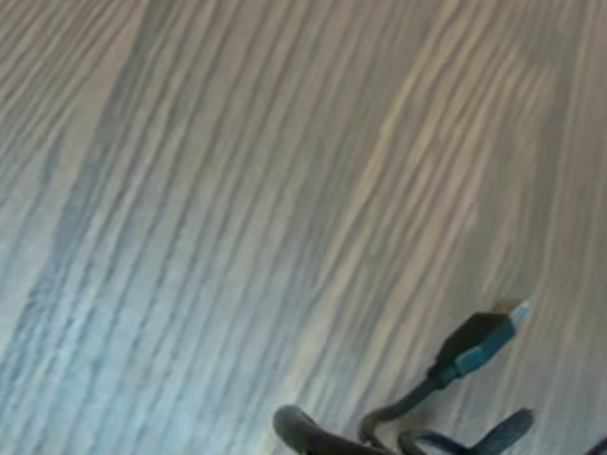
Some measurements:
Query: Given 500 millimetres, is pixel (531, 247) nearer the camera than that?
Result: yes
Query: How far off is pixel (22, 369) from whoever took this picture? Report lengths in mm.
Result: 254 millimetres
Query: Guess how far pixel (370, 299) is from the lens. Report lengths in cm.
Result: 29.2 centimetres
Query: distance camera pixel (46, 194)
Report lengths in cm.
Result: 28.0 centimetres
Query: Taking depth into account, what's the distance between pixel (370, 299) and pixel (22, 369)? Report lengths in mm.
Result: 135 millimetres
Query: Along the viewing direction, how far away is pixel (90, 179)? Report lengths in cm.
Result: 28.6 centimetres
